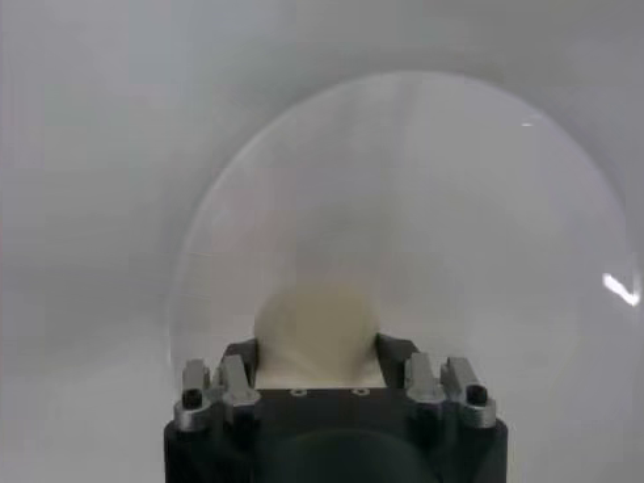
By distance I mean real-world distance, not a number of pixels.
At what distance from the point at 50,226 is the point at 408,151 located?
0.730 ft

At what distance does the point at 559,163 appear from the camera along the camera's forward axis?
0.299 meters

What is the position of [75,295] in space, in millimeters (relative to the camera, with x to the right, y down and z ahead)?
(-146, 32, 247)

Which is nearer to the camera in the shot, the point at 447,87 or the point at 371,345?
the point at 371,345

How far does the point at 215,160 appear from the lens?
0.262m

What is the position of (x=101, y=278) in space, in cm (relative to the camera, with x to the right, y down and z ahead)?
(-13.2, 2.2, 25.0)

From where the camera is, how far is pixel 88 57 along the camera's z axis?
0.812 feet

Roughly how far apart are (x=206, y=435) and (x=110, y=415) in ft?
0.480

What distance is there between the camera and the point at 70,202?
24.6 cm

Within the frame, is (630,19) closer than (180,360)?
No

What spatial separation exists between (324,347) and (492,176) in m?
0.163

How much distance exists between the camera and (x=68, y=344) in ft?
0.808

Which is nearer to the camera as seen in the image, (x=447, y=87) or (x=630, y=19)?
(x=447, y=87)

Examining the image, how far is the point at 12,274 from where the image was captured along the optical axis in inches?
9.49

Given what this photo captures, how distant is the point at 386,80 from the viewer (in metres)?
0.274

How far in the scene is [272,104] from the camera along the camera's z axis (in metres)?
0.269

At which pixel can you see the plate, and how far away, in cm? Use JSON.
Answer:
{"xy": [428, 197], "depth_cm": 28.5}

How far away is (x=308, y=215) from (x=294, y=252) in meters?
0.024
